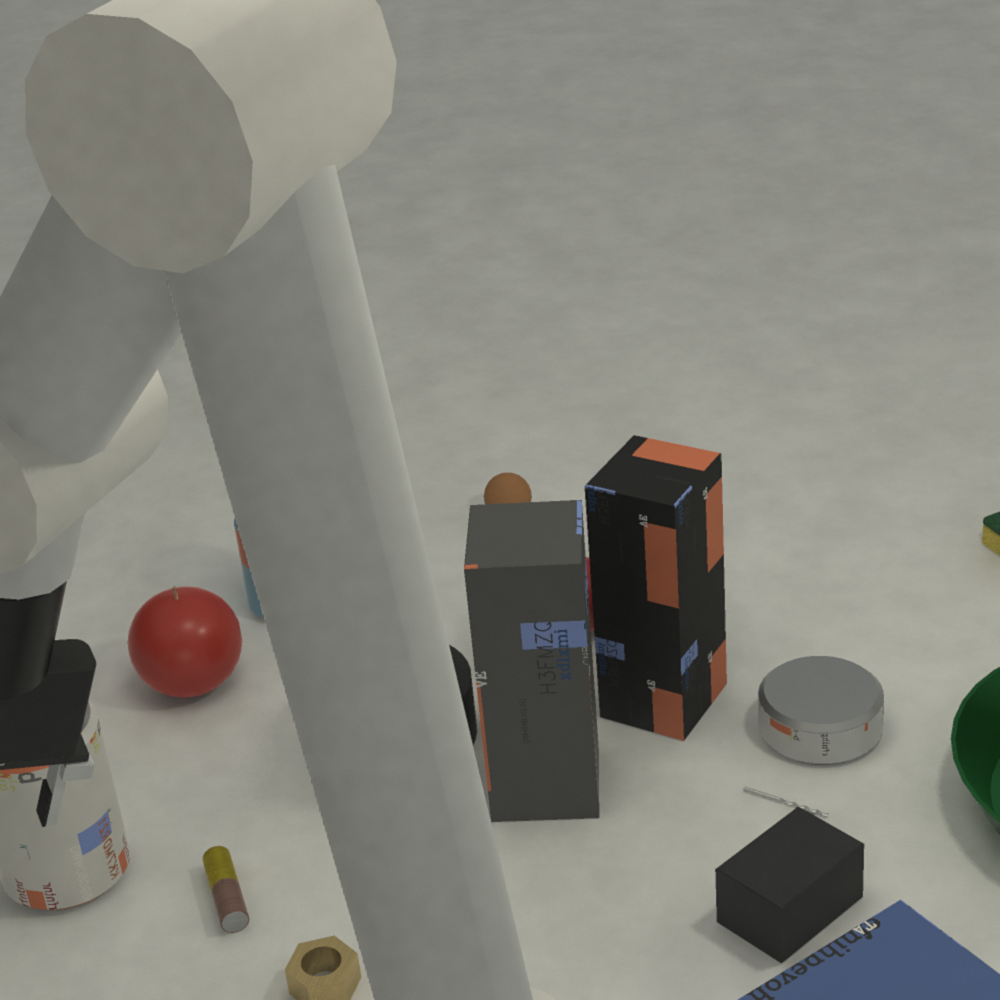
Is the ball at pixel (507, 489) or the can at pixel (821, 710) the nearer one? The can.
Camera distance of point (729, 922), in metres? Approx. 1.17 m.
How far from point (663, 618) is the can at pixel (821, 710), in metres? Approx. 0.12 m.
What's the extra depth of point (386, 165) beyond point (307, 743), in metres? Approx. 1.50 m.
